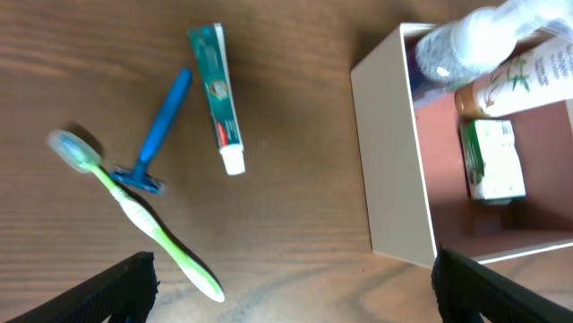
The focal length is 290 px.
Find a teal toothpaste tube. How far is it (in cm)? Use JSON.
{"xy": [208, 37], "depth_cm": 27.5}
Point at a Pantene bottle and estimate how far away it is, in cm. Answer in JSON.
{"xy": [530, 83], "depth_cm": 26.3}
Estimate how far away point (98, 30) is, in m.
0.261
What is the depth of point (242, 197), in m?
0.270
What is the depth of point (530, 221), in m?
0.318
